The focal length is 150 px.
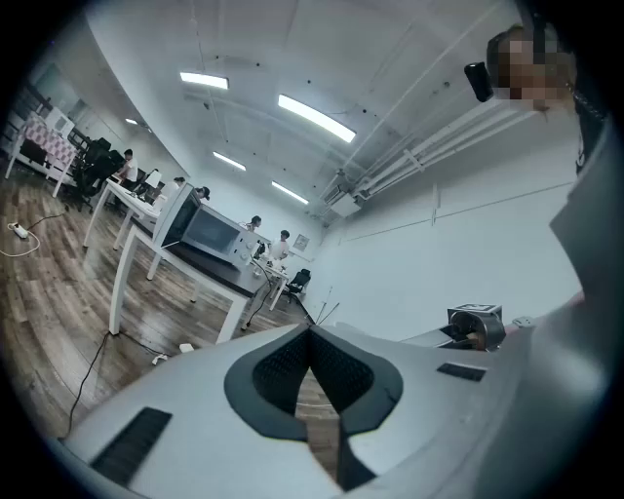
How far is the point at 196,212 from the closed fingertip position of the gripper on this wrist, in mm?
889

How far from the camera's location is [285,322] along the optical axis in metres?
2.437

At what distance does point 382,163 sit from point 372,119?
0.740 metres

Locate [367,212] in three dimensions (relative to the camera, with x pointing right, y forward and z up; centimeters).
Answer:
(126.4, 320.8, 87.0)

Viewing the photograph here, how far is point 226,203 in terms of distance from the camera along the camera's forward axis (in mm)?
4302

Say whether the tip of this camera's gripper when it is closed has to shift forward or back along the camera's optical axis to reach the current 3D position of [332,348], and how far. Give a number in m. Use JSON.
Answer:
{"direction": "back", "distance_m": 0.034}

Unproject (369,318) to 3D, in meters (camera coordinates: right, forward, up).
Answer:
(0.747, 1.763, -0.884)

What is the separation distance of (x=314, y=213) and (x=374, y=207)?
8.083ft

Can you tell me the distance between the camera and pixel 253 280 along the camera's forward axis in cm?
80.9

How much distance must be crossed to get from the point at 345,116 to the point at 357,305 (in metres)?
3.040

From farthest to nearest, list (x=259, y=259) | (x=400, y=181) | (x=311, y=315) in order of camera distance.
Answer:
(x=311, y=315) > (x=400, y=181) > (x=259, y=259)

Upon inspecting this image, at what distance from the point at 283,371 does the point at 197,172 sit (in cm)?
610.0

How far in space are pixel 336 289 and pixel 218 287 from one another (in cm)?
253.8

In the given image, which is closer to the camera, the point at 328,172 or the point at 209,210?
the point at 209,210

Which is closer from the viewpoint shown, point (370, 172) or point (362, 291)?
point (362, 291)

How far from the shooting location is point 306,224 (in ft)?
16.798

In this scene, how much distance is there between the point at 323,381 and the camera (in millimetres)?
82

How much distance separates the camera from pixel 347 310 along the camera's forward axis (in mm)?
2232

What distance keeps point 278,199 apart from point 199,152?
3.232 meters

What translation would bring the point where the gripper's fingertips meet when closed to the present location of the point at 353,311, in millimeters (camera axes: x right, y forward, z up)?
(623, 1994, -868)

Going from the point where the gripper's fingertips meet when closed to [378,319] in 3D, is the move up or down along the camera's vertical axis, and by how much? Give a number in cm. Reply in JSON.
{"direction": "down", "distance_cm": 78.0}

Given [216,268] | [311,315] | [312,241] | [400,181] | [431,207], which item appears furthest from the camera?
[312,241]

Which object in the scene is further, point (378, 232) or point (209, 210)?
point (378, 232)

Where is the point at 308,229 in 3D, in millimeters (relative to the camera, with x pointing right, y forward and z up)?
(-115, 5139, 751)

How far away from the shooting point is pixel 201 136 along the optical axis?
10.628 feet

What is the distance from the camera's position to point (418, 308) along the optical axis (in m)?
1.216

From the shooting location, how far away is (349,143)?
2.385 metres
